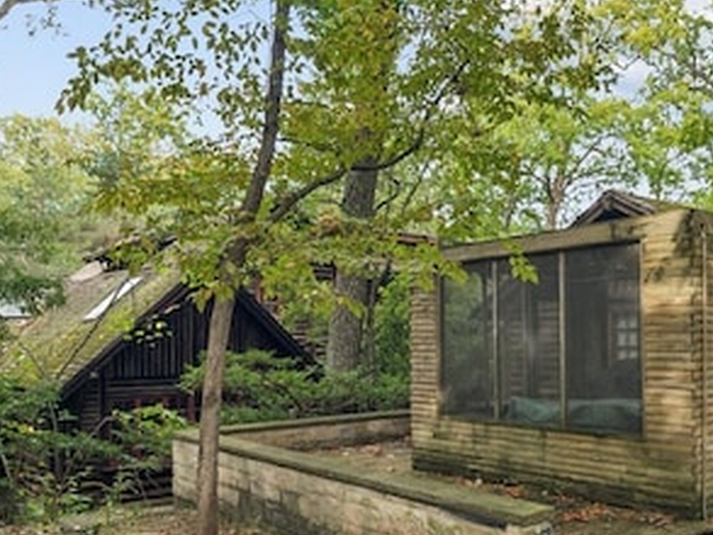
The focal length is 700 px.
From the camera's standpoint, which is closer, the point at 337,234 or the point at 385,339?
the point at 337,234

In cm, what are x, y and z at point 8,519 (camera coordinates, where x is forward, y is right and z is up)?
(1077, -560, -406)

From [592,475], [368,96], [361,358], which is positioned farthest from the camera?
[361,358]

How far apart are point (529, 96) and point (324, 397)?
7641 mm

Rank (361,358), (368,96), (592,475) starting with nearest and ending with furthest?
(368,96) < (592,475) < (361,358)

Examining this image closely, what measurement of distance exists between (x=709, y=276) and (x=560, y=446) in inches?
90.0

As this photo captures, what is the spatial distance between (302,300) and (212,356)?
95 cm

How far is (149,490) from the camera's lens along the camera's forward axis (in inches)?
614

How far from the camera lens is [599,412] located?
7.20 metres

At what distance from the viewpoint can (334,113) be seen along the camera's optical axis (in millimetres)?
5723

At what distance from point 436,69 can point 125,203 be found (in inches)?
107

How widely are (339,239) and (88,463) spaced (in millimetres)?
10008

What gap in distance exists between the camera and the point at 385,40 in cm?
557

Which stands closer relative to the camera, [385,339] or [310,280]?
[310,280]

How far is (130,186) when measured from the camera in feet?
18.3

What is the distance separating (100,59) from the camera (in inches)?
229

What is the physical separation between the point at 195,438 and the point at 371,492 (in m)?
3.33

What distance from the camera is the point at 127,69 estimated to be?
19.2 feet

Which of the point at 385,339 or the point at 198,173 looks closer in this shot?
the point at 198,173

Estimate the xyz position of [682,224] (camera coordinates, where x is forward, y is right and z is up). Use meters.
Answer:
(6.69, 3.05, 0.38)

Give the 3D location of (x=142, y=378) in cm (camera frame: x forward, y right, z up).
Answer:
(1619, -508, -265)

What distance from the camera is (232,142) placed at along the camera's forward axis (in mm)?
6103

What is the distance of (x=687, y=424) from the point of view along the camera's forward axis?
6444 mm
